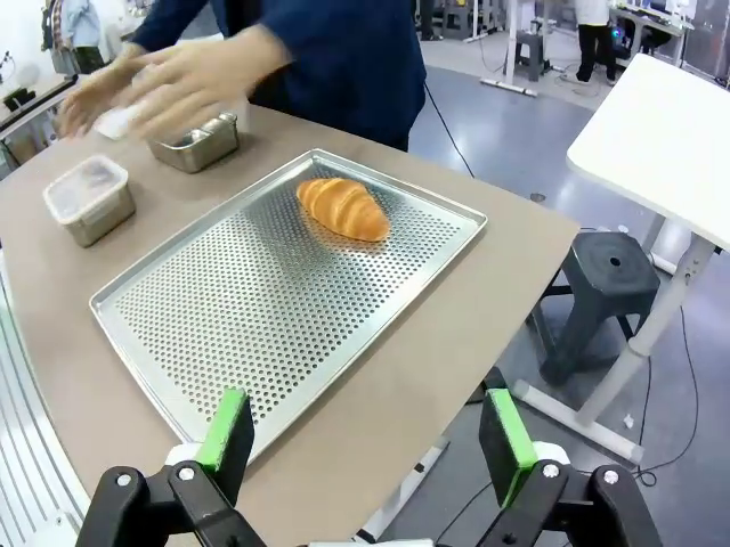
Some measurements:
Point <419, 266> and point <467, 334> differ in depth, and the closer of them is point <467, 334>.
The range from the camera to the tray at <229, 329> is 16in.
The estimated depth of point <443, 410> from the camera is 13in.
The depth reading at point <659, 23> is 94in.
